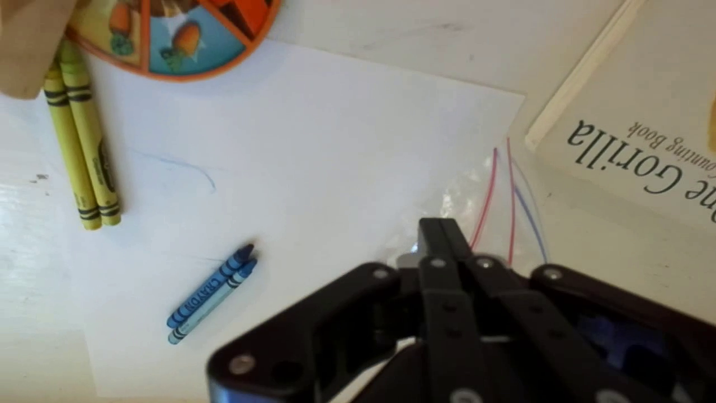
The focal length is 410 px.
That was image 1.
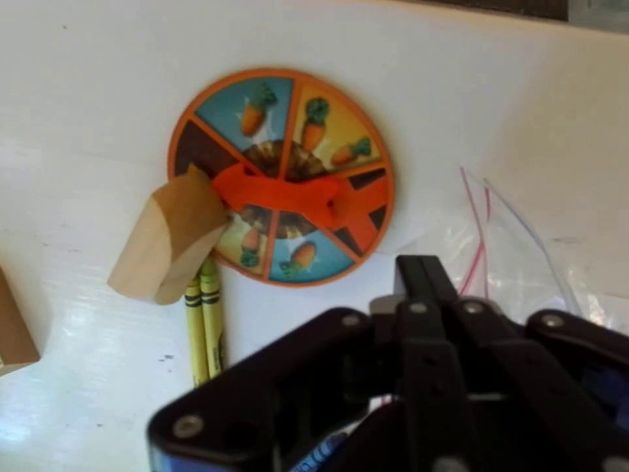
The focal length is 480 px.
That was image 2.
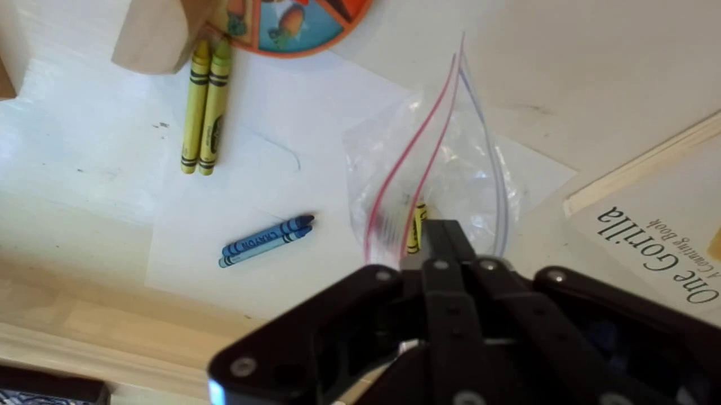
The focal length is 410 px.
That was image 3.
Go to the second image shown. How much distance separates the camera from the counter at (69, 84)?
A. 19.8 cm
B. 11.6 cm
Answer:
A
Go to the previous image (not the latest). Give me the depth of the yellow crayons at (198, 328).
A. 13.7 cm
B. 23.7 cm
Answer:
B
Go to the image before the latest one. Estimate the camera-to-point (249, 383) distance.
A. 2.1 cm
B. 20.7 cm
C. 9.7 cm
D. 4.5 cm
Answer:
C
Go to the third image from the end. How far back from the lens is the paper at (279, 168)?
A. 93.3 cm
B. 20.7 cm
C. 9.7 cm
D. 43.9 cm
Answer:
B
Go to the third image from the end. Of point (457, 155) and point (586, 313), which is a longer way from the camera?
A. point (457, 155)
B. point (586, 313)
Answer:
A
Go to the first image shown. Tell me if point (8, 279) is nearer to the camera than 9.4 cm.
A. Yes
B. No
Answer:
B
